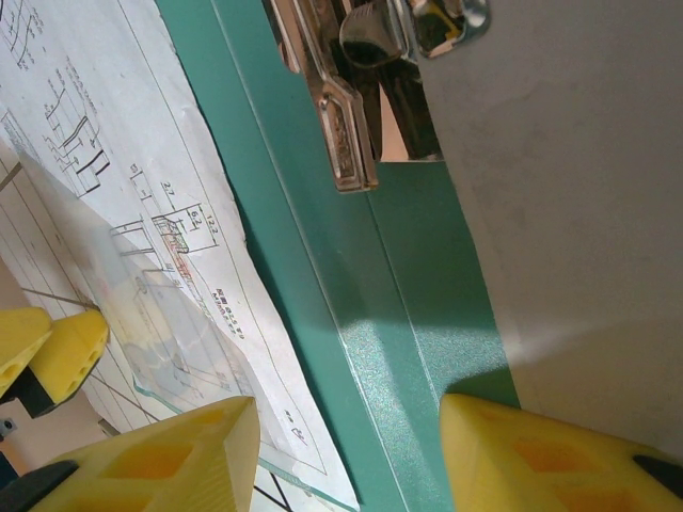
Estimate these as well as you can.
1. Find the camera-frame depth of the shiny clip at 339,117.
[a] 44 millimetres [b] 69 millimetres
[b] 69 millimetres
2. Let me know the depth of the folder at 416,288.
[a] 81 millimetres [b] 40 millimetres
[a] 81 millimetres
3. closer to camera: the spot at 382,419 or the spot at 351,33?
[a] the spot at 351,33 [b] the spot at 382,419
[a] the spot at 351,33
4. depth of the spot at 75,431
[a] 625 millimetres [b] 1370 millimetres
[a] 625 millimetres
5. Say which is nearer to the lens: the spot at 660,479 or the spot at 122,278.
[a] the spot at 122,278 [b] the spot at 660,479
[b] the spot at 660,479
